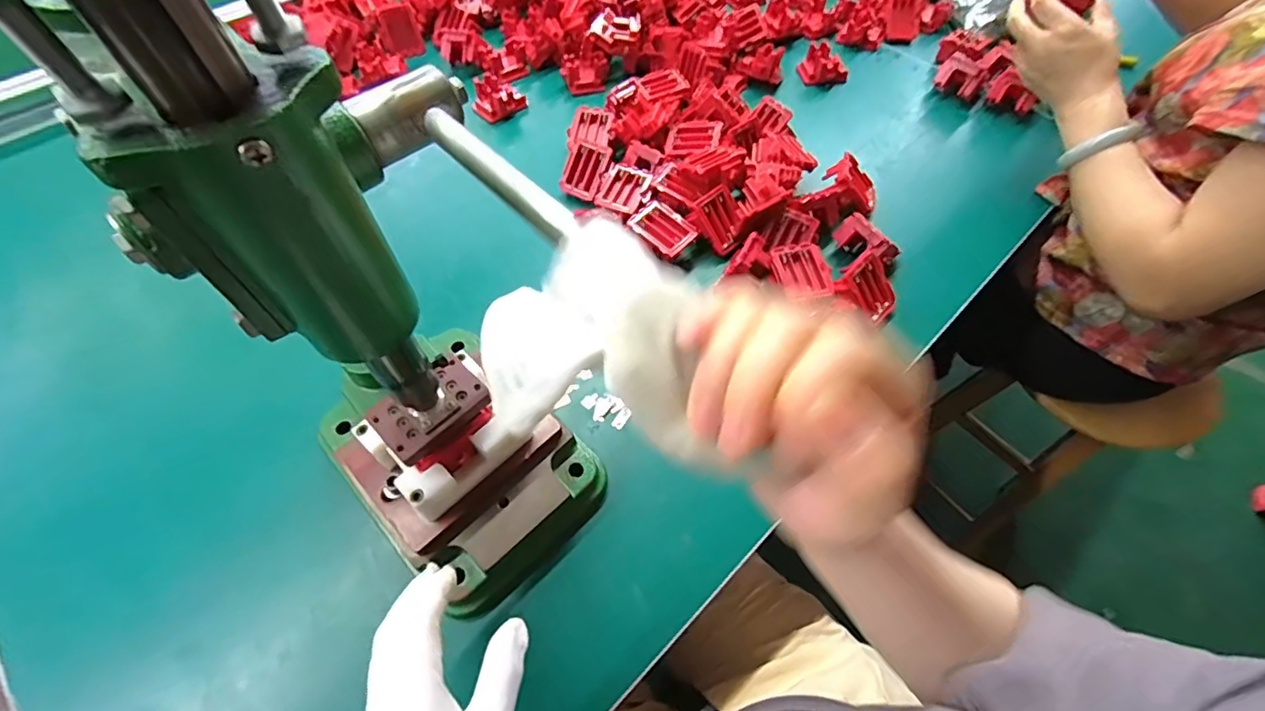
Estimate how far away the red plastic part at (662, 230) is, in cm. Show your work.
Opposite edges: (641, 209), (685, 249)
Actual size ≈ 6.3 cm
Size in the image = √((685 − 641)² + (249 − 209)²) = 59 px
Focal length ≈ 550 px
Distance from the camera = focal length × actual size / size in the image = 550 × 6.3 / 59 = 58.7 cm
